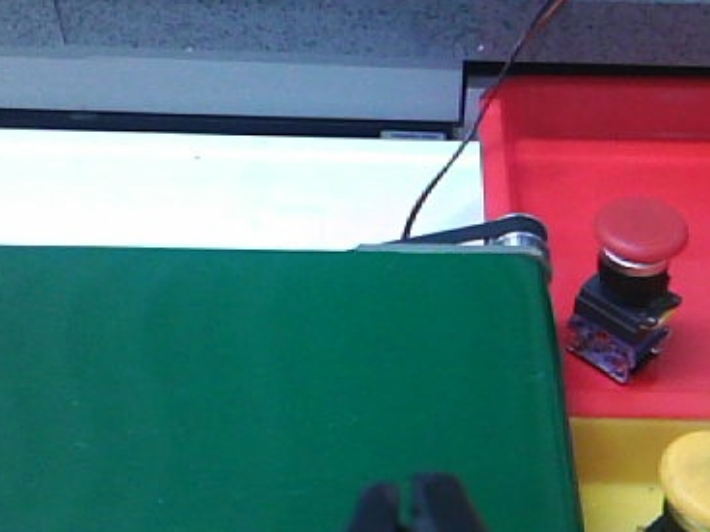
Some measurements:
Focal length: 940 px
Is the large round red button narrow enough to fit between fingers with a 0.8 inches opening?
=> no
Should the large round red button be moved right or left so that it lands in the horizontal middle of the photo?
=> left
